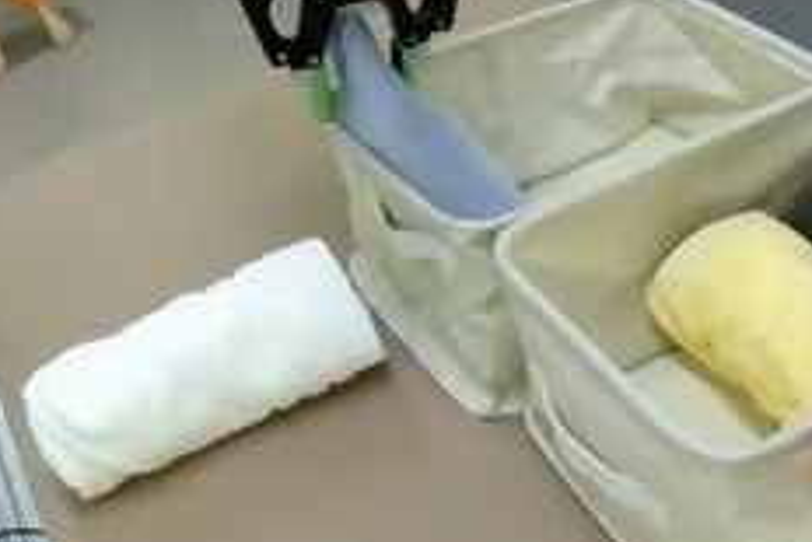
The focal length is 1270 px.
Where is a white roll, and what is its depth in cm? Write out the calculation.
Position in the image: (271, 337)
Edges: (38, 446), (354, 295)
Size in the image = sqrt((354 - 38)**2 + (446 - 295)**2) = 350 px
True size ~ 21.0 cm
Depth = focal length * true size / size in the image = 1270 * 21.0 / 350 = 76.2 cm
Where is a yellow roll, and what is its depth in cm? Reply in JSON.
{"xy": [747, 295], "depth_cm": 65.5}
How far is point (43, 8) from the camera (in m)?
3.459
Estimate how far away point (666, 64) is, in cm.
89.0
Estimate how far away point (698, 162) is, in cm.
68.6
